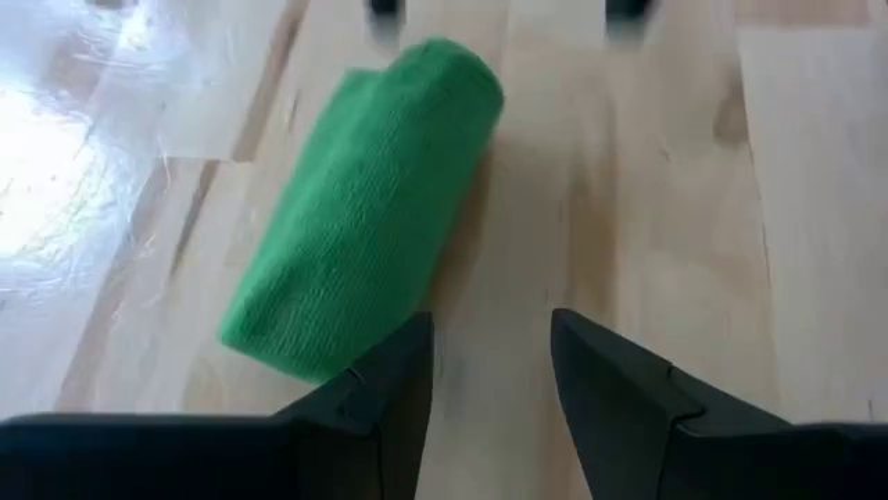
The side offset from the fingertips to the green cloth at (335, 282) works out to 3.9 centimeters left.
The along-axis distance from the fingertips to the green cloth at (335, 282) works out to 1.2 centimeters.
